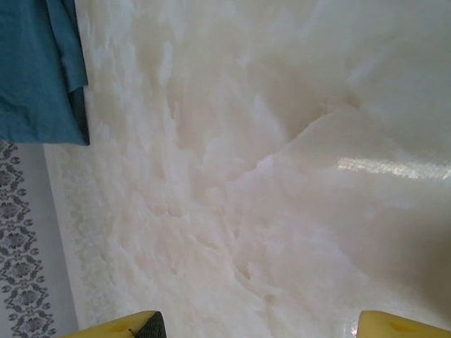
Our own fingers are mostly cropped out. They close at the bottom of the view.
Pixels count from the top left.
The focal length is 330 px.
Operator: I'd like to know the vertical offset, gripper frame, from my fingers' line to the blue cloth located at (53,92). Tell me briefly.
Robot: Around 3 cm up, I think.
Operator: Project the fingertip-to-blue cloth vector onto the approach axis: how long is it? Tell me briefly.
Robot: Approximately 26 cm.
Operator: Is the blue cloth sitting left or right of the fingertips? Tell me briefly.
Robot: Left, that's it.
